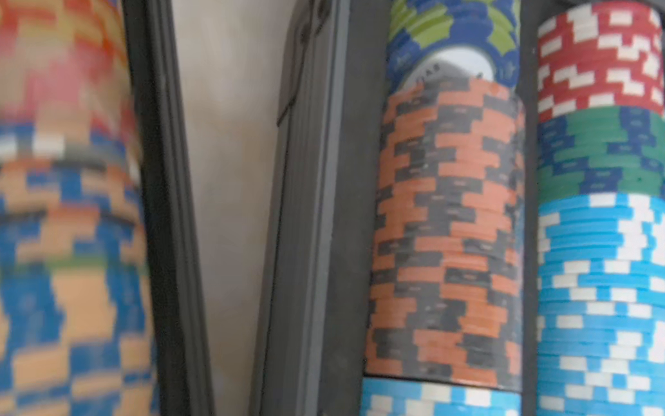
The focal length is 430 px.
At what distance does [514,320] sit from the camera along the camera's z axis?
0.352 feet

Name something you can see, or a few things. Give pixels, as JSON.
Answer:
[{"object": "large dark-grey case", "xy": [308, 275]}]

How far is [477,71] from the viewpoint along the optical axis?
0.12m

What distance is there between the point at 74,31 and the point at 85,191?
0.106ft

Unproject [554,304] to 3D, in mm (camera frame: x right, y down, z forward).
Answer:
(61, 26, 128)

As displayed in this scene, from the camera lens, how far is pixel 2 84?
0.275 feet

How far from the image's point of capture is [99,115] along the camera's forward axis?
0.09 metres

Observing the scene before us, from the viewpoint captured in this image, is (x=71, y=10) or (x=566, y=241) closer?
(x=71, y=10)

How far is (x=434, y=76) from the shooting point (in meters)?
0.12

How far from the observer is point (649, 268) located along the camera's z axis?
0.12 metres

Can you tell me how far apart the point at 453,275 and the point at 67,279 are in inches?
3.32

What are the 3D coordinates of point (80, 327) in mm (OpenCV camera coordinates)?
(-50, 22, 78)

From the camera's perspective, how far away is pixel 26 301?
0.08 meters

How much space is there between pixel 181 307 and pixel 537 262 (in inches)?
4.00

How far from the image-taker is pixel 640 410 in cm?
11.3

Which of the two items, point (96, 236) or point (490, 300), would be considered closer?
point (96, 236)
